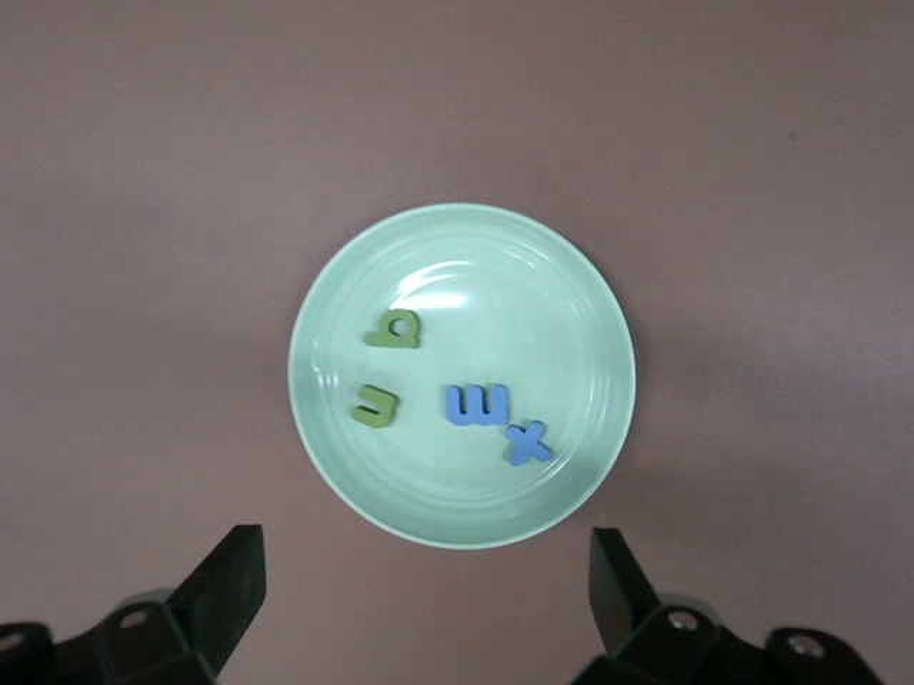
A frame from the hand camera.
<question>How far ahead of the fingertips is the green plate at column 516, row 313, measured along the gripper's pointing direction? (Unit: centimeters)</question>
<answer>17.1 cm</answer>
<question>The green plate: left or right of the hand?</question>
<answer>right</answer>
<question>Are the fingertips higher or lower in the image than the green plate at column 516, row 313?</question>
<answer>lower</answer>
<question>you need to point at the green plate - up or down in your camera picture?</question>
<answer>up</answer>
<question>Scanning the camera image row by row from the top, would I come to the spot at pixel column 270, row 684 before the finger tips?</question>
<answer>no</answer>
